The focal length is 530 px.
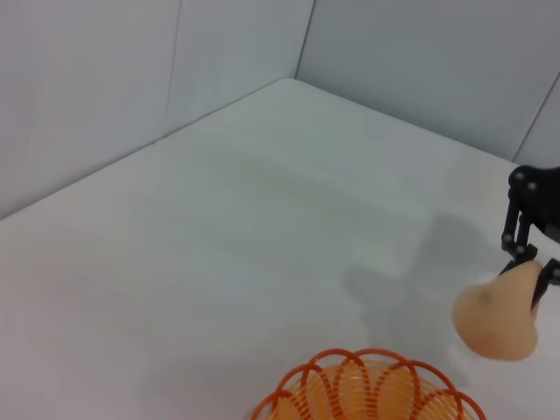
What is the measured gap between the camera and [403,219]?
60.8 centimetres

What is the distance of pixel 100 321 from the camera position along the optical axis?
37.9 centimetres

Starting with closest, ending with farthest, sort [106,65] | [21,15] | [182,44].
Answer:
[21,15], [106,65], [182,44]

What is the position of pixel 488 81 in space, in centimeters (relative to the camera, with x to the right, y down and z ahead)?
(32.0, -19.5, 80.3)

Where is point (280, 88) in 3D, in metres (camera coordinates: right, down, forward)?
(0.010, -0.198, 0.852)

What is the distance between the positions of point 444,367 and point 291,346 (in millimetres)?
127

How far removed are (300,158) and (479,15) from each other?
35.1cm

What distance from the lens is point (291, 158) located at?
661mm

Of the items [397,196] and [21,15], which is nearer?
[21,15]

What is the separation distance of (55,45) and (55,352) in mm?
228

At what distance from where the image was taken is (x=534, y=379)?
0.44 m

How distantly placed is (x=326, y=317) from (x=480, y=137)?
532 millimetres

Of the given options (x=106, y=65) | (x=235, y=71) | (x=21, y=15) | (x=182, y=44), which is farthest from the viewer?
(x=235, y=71)

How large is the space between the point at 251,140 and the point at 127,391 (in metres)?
0.40

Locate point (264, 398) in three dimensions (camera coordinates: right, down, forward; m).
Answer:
(-0.006, 0.126, 0.361)

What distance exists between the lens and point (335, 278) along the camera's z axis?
0.49 meters

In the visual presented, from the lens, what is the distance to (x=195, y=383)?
1.168 ft

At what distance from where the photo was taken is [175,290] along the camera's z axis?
422mm

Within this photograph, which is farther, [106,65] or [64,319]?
[106,65]

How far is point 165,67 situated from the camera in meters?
0.56

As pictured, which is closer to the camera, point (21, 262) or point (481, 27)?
point (21, 262)

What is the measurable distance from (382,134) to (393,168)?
10.9 centimetres

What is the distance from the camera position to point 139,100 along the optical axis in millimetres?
542
